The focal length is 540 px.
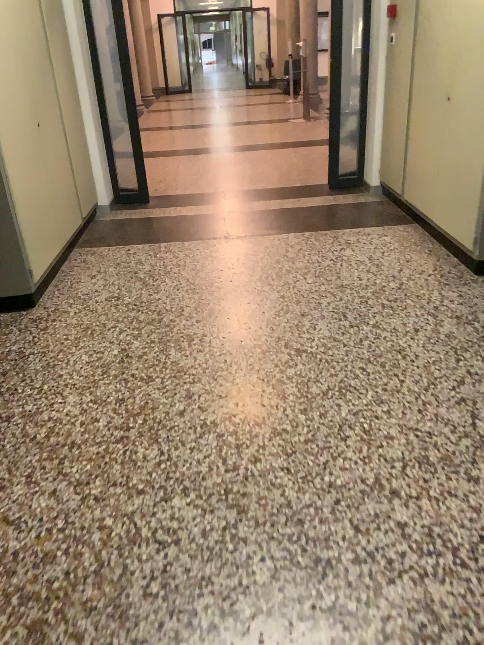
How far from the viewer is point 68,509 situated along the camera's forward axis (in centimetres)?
179

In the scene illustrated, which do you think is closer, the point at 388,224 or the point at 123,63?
the point at 388,224

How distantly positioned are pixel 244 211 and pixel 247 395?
2680 mm

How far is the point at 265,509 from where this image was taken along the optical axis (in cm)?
174

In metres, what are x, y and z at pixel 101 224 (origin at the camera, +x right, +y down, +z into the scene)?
(-1.21, -0.79, 4.61)

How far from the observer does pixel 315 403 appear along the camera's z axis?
2240mm

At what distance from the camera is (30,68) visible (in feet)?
10.6

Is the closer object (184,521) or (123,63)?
(184,521)

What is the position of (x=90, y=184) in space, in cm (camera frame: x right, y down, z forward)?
(-131, -115, 468)

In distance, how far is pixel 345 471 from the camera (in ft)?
6.15

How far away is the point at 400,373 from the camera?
239 cm

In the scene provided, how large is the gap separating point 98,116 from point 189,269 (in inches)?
85.3

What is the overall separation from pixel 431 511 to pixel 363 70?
4267 millimetres

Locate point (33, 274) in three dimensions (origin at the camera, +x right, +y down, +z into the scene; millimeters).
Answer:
(-1226, -241, 3156)

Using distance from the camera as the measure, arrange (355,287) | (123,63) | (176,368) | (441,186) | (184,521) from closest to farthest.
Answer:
(184,521), (176,368), (355,287), (441,186), (123,63)

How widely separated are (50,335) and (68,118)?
6.69 feet

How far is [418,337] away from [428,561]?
131 cm

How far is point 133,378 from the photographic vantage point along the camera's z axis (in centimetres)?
248

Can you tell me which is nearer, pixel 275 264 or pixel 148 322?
pixel 148 322

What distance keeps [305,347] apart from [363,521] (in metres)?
1.08

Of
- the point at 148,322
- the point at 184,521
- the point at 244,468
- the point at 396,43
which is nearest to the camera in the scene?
the point at 184,521

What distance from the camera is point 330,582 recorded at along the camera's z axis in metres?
1.50

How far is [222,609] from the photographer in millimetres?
1442
